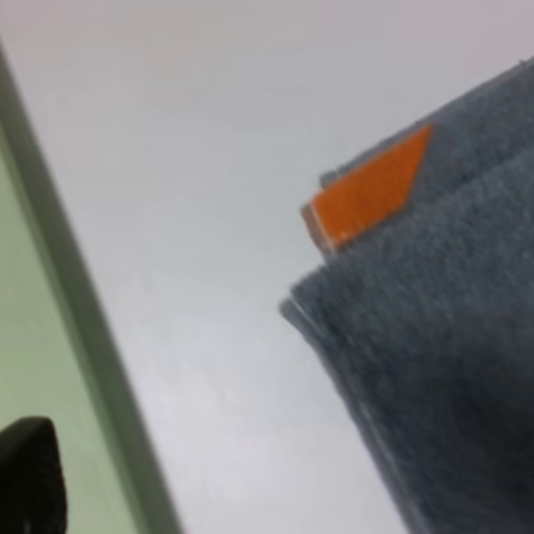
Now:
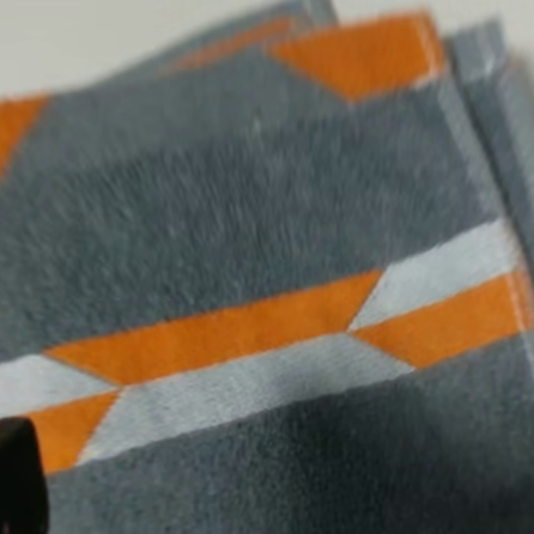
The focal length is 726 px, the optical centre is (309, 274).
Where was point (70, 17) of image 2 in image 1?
out of view
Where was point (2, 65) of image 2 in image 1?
out of view
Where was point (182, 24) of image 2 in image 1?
out of view
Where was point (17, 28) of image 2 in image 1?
out of view
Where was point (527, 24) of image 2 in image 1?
out of view
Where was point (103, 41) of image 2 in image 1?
out of view
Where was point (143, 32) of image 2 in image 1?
out of view
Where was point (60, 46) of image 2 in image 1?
out of view
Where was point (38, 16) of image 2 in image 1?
out of view
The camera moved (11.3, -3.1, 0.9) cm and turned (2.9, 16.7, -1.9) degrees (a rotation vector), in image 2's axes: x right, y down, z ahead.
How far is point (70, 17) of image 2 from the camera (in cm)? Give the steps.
In image 1: out of view, so can't triangulate
Depth ≈ 24.1 cm
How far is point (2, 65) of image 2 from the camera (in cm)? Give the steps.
In image 1: out of view, so can't triangulate
Depth ≈ 24.0 cm
